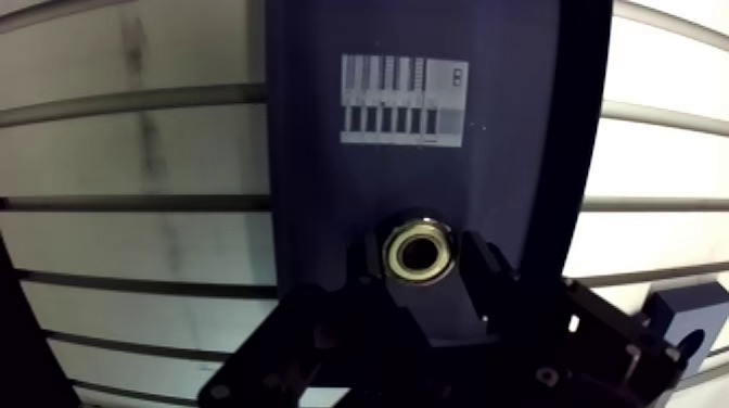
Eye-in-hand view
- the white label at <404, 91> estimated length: 0.049 m.
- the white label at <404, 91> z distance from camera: 0.158 m.
